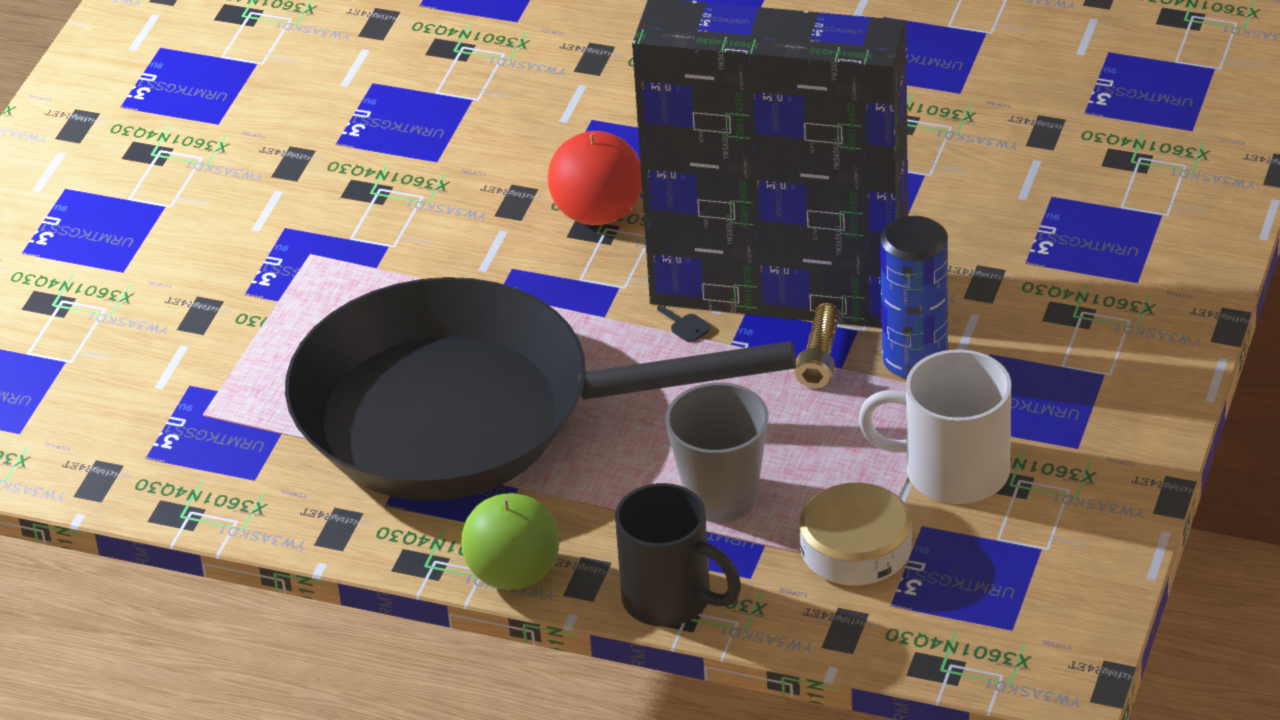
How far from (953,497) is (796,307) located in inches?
9.89

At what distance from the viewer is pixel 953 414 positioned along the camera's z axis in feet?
10.222

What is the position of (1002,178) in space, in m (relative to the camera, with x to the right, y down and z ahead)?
(0.308, -0.154, 3.366)

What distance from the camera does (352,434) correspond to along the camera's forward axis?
3.163 meters

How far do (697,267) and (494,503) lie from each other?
32.9cm

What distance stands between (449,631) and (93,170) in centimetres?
92.5

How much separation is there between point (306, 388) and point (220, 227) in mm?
257

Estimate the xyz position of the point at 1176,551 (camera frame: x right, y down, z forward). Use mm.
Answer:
(410, 146, 3027)

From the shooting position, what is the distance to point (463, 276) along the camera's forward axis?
330.8 cm

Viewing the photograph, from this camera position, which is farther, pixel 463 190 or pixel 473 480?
pixel 463 190

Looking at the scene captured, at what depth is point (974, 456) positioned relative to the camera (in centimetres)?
304.1

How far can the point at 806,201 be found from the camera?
3157 millimetres

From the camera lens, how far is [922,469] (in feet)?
10.060

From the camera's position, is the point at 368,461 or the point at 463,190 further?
the point at 463,190

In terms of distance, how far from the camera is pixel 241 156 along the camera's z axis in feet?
11.294

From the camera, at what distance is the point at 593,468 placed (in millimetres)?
3125

